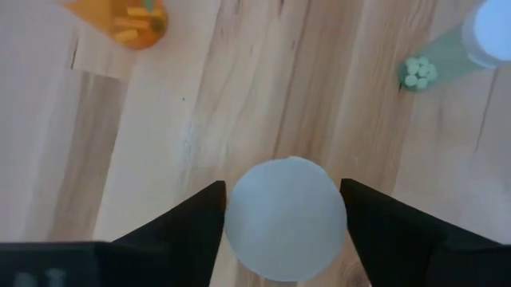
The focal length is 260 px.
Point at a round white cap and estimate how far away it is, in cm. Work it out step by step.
Pixel: (286, 226)
Edges: (225, 219), (346, 219)
Size in the image = 346 - 225 = 121 px
True size ≈ 4.4 cm
Depth = focal length × true size / size in the image = 260 × 4.4 / 121 = 9.5 cm
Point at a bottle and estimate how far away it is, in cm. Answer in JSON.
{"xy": [471, 49], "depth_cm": 10.4}
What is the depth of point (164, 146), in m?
0.16
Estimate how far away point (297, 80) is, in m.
0.16
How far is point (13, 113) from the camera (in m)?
0.17
